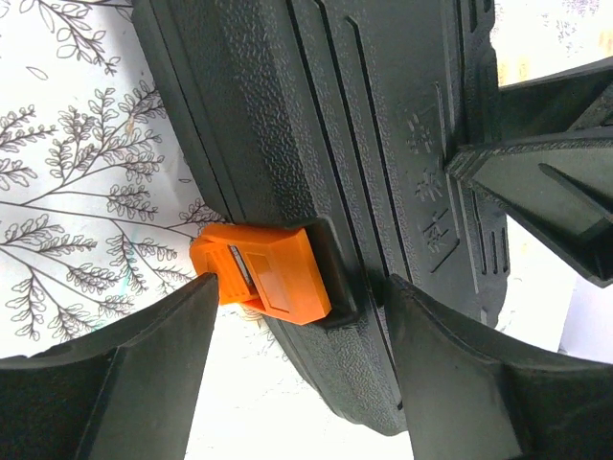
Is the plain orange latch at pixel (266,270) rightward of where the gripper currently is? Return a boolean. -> false
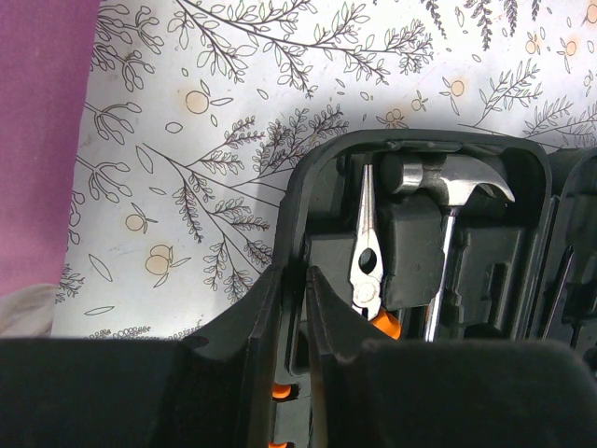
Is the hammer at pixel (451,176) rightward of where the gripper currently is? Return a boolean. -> true
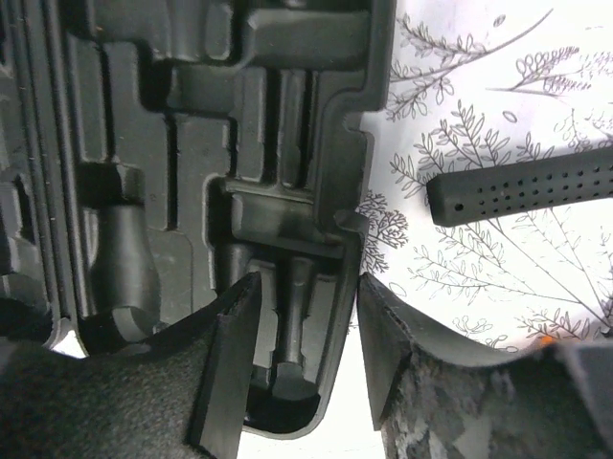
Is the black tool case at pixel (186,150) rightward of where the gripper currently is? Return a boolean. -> false
